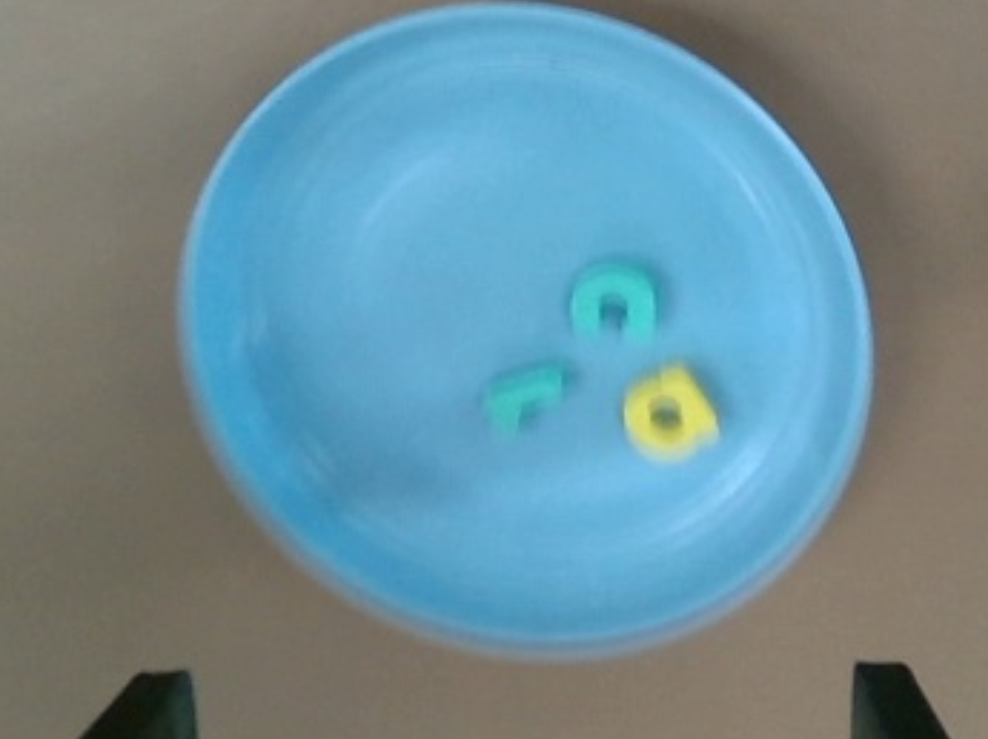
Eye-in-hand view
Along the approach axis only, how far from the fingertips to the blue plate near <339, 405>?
Around 180 millimetres.
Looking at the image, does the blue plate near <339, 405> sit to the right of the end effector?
No.
